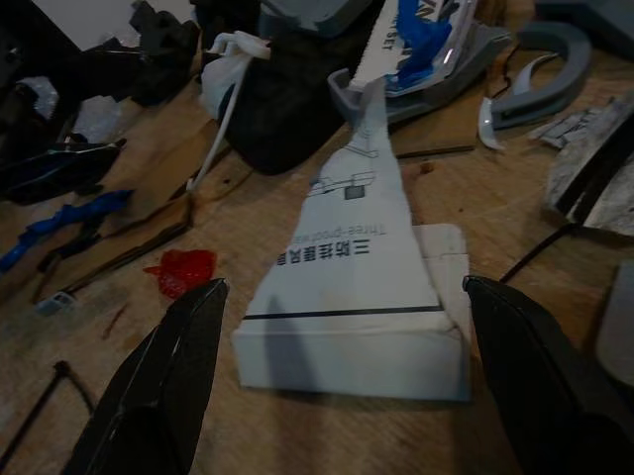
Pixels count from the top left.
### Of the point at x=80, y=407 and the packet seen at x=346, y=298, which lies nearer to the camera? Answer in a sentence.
The nearer to the camera, of the point at x=80, y=407 and the packet seen at x=346, y=298, is the packet seen at x=346, y=298.

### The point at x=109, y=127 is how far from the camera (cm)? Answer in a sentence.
The camera is separated from the point at x=109, y=127 by 50.4 cm.

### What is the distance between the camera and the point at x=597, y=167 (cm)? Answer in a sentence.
In camera coordinates, the point at x=597, y=167 has a depth of 12.7 cm.

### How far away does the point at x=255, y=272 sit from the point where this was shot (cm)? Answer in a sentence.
The point at x=255, y=272 has a depth from the camera of 19.6 cm.

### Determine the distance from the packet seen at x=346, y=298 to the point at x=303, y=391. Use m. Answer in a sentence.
The distance from the packet seen at x=346, y=298 to the point at x=303, y=391 is 0.037 m.

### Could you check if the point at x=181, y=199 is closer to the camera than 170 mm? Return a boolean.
false

